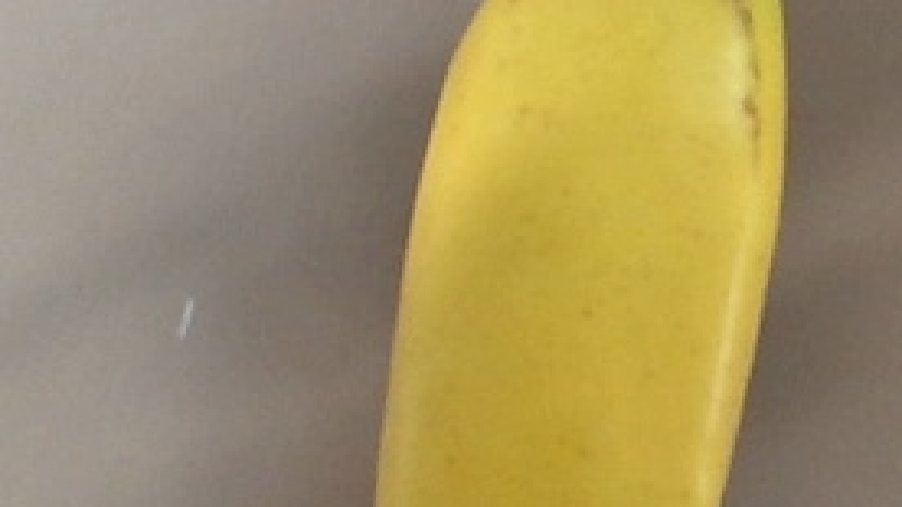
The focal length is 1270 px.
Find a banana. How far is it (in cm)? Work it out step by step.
Location: (596, 220)
Opposite edges: (397, 345), (739, 402)
Apparent span = √((739 - 397)² + (402 - 345)²) = 347 px
Actual span ≈ 3.2 cm
Distance = focal length · actual span / apparent span = 1270 · 3.2 / 347 = 11.7 cm
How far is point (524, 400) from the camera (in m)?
0.12
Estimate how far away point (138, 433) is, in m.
0.24
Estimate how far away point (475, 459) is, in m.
0.12
